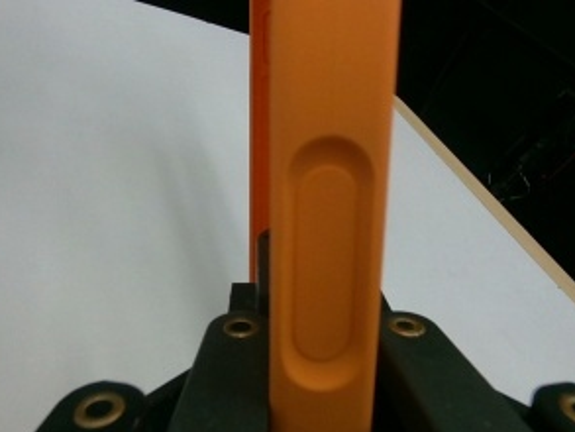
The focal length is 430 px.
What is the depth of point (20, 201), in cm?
21.8
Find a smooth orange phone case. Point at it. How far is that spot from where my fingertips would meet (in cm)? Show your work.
Where the fingertips would meet: at (297, 259), depth ~ 11.2 cm
Smooth orange phone case: at (332, 44), depth ~ 4.4 cm
Forward = object depth - fingertip depth = 4.4 - 11.2 = -6.8 cm
Right of the fingertips ~ -0.2 cm
Down from the fingertips ~ -2.6 cm
Distance = sqrt(forward**2 + right**2 + down**2) = sqrt((-6.8)**2 + (-0.2)**2 + (-2.6)**2) = 7.3 cm
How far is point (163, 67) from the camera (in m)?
0.382
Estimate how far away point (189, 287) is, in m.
0.224
